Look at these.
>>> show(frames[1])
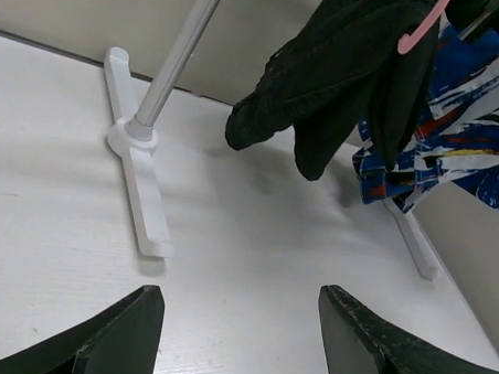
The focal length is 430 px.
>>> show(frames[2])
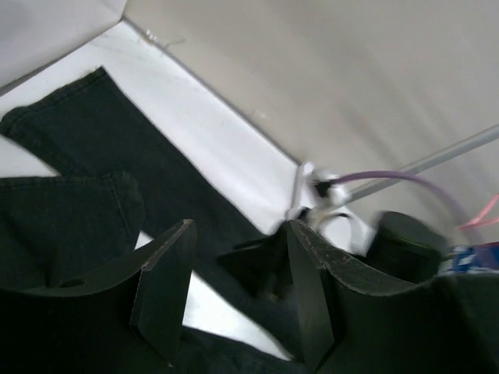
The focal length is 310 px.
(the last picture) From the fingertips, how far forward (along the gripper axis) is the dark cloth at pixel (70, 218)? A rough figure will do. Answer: About 6 inches.
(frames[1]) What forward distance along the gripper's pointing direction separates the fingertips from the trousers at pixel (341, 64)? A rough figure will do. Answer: About 13 inches.
